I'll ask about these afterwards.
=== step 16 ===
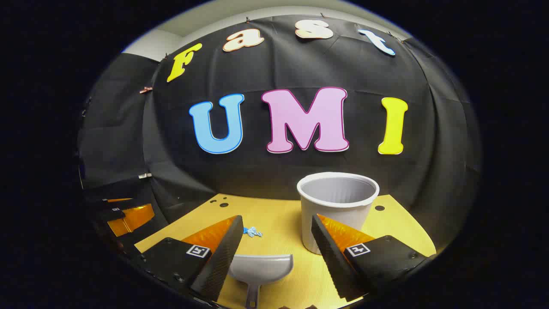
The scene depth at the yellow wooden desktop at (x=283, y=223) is 52.6 centimetres.
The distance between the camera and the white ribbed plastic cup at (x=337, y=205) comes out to 24.1 centimetres.
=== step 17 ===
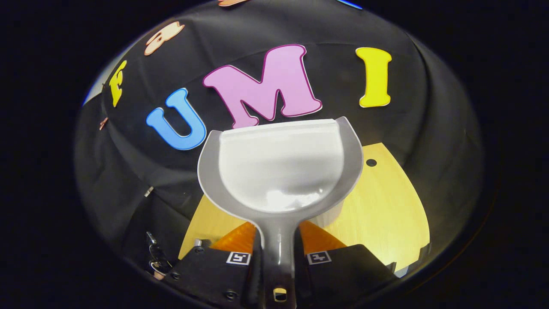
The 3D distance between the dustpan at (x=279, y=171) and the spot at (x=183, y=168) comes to 77.0 centimetres.
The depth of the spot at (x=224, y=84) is 38.9 centimetres.
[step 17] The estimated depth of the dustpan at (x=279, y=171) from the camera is 16.6 centimetres.
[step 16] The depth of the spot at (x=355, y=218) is 24.5 centimetres.
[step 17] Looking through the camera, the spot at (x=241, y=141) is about 18.5 centimetres away.
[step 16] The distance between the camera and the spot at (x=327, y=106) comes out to 49.9 centimetres.
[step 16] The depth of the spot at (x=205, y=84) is 55.7 centimetres.
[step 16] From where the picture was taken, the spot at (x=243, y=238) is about 42.8 centimetres away.
